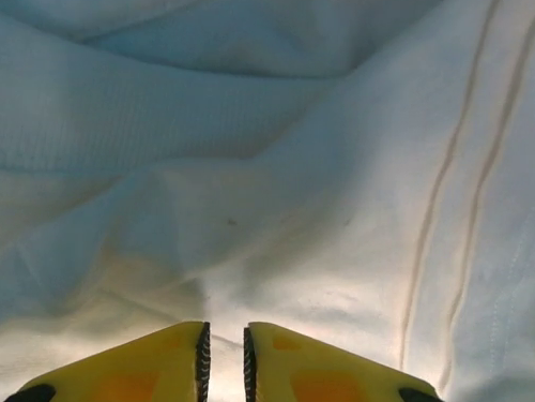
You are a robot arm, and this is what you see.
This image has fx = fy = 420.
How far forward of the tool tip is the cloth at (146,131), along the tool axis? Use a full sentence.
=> Depth-wise, along the approach, the cloth at (146,131) lies in front of the fingers by 8 mm.
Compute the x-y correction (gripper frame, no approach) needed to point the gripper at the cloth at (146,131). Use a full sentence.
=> The end effector points straight at the cloth at (146,131) after shifting 15 mm left and 47 mm up.
